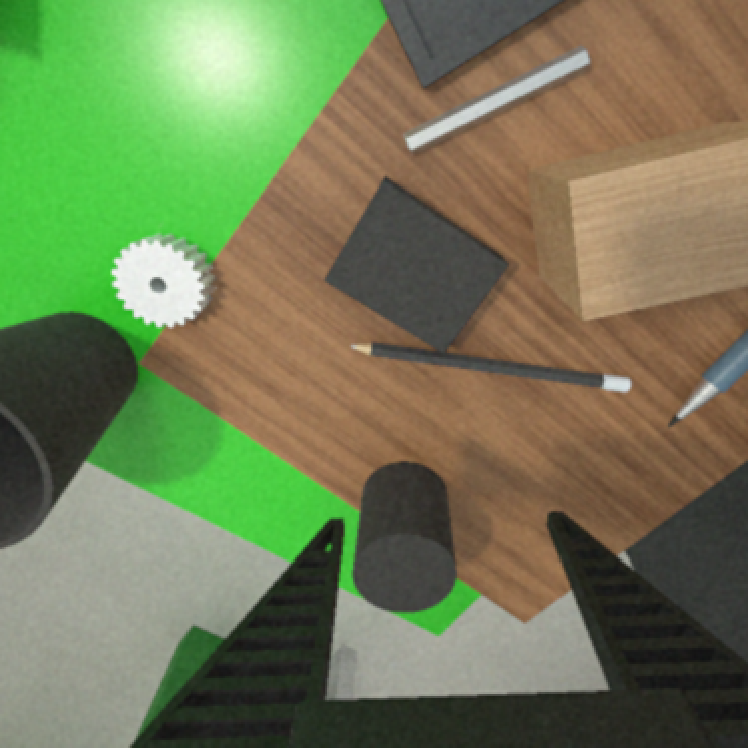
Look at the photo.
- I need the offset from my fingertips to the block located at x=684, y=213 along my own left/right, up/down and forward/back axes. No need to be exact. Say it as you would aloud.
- Right by eight centimetres; up by nine centimetres; forward by five centimetres.
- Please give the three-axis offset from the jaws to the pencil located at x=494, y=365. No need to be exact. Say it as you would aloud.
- Right by four centimetres; up by one centimetre; forward by eleven centimetres.
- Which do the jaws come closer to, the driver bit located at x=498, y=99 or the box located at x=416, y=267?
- The box.
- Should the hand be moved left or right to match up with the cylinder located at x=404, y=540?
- Left.
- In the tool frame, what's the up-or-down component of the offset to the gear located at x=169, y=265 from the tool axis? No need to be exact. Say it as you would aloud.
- Up by six centimetres.
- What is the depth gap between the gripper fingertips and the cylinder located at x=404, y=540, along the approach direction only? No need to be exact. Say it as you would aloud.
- Six centimetres.
